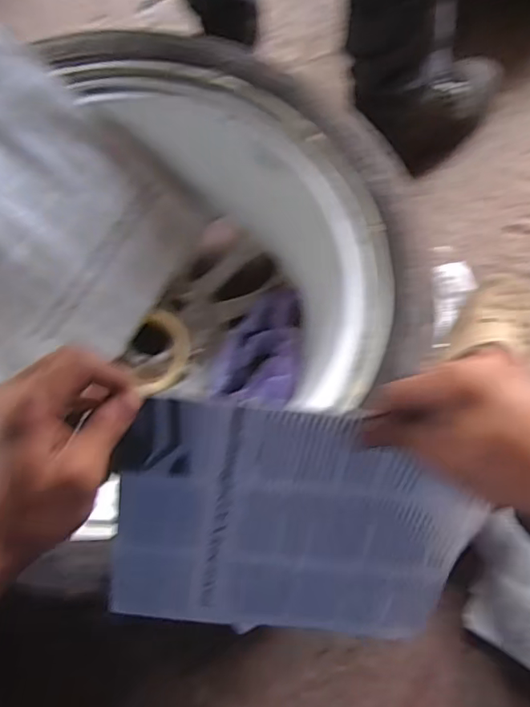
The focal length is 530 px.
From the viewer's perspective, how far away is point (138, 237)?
59.0cm

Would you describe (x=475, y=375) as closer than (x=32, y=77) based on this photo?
Yes

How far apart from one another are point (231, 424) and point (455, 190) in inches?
26.45

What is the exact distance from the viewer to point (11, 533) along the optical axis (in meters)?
0.226

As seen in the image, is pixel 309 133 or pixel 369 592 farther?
pixel 309 133

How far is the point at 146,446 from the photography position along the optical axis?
0.286 meters

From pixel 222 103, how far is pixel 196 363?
0.879 feet

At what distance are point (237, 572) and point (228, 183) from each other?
0.444 metres

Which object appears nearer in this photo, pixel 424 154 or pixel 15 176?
pixel 15 176

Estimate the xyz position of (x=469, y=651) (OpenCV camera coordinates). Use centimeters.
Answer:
(20.7, 30.3, 52.2)

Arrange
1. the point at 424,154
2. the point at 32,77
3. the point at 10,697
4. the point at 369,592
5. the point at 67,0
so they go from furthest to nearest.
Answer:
the point at 67,0 > the point at 424,154 > the point at 32,77 > the point at 10,697 > the point at 369,592

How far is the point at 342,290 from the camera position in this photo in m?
0.510

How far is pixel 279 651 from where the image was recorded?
0.530m

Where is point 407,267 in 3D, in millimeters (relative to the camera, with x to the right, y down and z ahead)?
(130, -77, 499)

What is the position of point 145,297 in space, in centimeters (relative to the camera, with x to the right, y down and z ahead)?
(-13.3, -6.1, 59.1)

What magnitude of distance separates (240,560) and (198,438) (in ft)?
0.338

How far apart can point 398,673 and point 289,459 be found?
1.180ft

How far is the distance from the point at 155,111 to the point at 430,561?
0.500 m

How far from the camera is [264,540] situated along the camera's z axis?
0.332 metres

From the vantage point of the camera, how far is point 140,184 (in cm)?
58.9

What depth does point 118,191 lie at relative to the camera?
22.76 inches

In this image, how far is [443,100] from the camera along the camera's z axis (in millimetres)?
805

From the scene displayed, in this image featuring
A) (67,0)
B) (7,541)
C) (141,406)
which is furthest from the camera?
(67,0)
